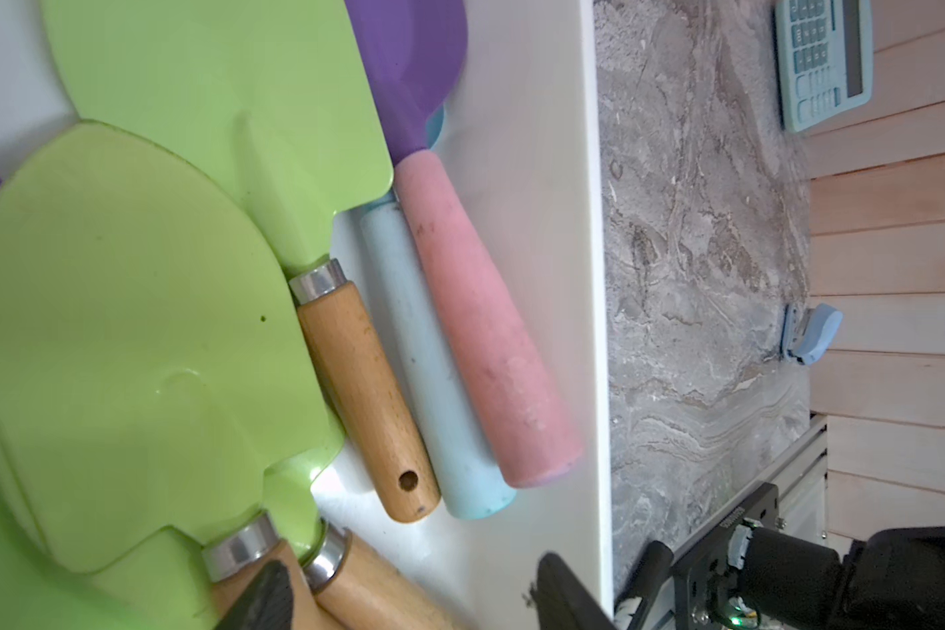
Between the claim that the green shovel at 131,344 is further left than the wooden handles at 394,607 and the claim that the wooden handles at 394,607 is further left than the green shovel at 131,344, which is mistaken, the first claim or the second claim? the second claim
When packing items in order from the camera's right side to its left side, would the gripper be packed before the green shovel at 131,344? yes
